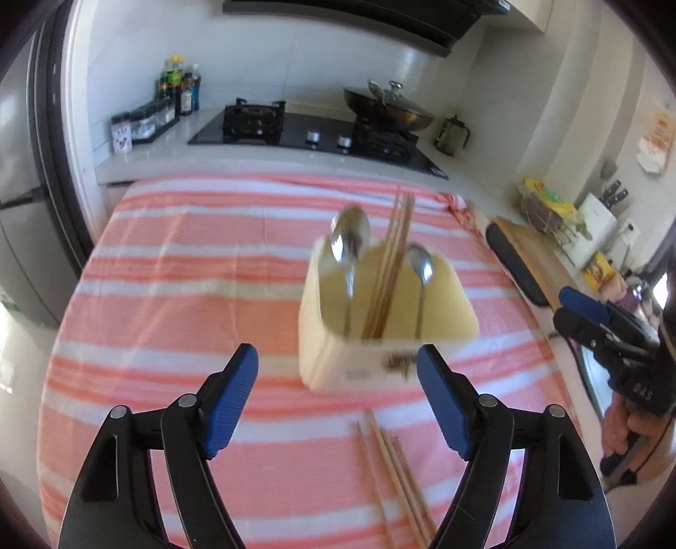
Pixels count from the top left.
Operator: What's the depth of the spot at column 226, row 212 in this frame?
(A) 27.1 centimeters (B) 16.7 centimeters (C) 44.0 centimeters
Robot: (C)
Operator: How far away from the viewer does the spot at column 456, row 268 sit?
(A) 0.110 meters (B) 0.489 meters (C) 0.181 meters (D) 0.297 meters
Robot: (B)
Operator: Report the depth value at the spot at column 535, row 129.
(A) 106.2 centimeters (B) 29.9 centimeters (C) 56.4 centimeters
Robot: (C)
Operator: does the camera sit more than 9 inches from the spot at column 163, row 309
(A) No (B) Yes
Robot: (B)
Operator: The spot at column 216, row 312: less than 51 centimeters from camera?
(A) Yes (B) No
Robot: (A)
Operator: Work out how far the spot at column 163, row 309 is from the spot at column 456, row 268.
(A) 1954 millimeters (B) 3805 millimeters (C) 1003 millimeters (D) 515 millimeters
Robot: (D)
